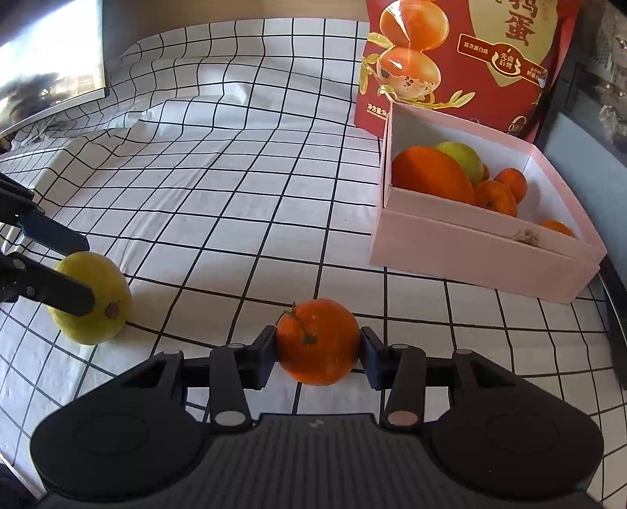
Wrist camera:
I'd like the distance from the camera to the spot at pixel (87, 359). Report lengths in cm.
14.3 cm
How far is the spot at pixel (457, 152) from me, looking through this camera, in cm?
23.7 cm
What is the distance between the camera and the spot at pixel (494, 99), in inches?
9.9 in
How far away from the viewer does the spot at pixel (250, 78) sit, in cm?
34.4 cm
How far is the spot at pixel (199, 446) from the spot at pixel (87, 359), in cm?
16.7 cm
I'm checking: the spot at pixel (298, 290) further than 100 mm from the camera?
yes
